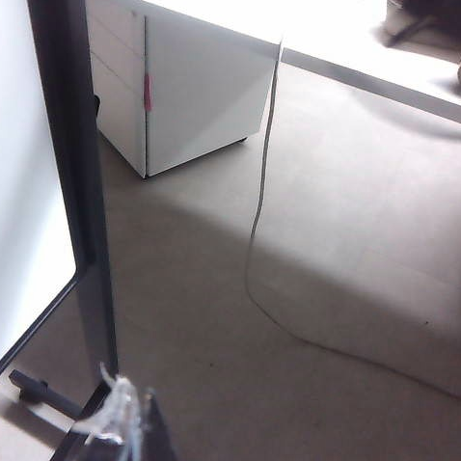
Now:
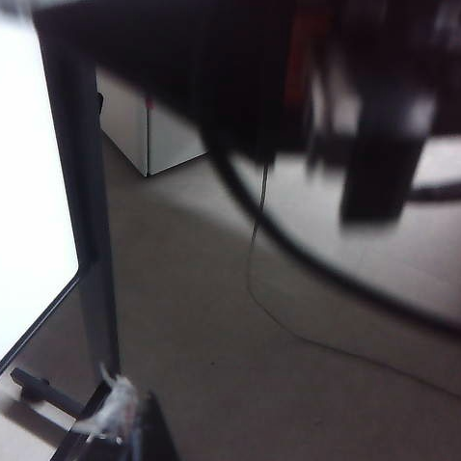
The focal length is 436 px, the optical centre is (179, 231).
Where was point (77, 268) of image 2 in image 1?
[75, 270]
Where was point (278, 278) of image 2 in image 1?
[276, 279]
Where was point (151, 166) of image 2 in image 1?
[150, 167]
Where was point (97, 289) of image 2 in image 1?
[95, 291]
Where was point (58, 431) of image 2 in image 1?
[56, 433]
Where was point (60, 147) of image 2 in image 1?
[57, 148]
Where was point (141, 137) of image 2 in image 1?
[139, 138]
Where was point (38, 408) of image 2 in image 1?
[36, 410]
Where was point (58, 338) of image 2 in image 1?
[57, 339]
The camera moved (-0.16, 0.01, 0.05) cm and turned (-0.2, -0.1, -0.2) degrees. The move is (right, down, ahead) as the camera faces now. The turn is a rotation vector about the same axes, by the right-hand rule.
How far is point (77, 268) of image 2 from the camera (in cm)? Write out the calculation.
Same point in image 1: (75, 270)
Lens distortion: small
Without the rotation = (75, 270) rotated by (0.2, 0.1, 0.2) degrees = (76, 268)
Parallax in x = 76 − 77 = -1 px, too small to triangulate
Depth by eye ≈ 43.1 cm
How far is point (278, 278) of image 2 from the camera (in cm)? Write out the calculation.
Same point in image 1: (276, 279)
Lens distortion: small
Without the rotation = (276, 279) rotated by (0.2, 0.1, 0.2) degrees = (277, 278)
Parallax in x = 277 − 278 = -1 px, too small to triangulate
Depth by eye ≈ 122.2 cm
